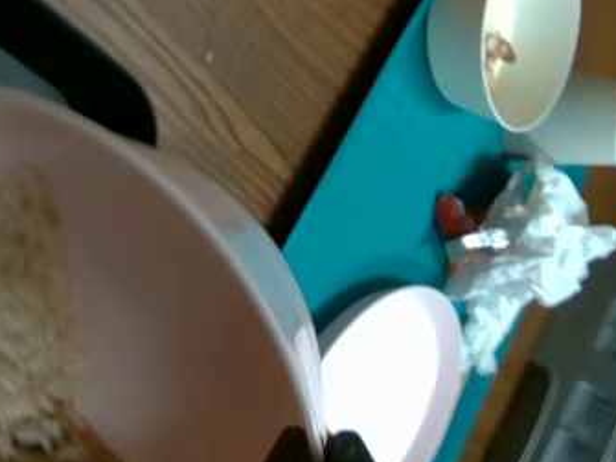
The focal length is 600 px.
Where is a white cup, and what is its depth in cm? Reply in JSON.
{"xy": [594, 131], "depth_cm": 40.5}
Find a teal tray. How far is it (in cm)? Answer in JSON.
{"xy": [418, 151], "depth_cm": 37.8}
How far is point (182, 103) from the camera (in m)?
0.250
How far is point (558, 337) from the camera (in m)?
0.620
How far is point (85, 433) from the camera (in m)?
0.136
